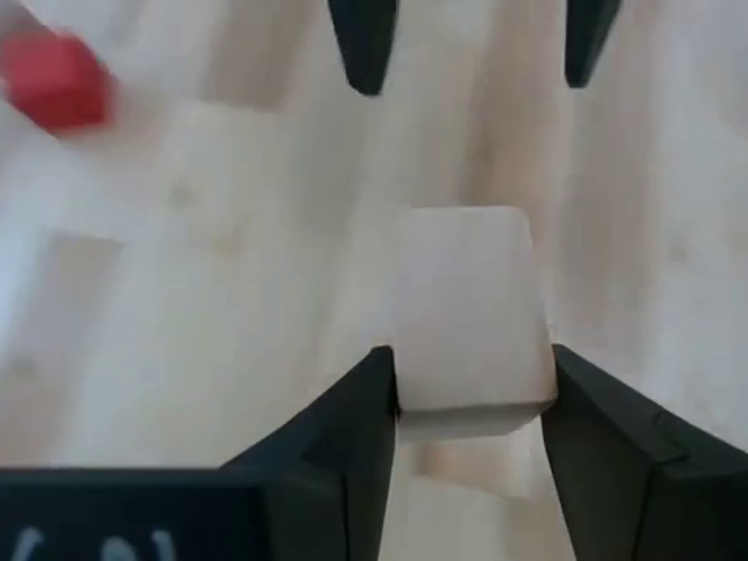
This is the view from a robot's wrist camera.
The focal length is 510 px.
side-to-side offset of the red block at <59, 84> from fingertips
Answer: 160 millimetres left
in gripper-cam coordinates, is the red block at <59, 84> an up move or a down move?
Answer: up
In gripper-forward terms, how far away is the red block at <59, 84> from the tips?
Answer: 131 millimetres
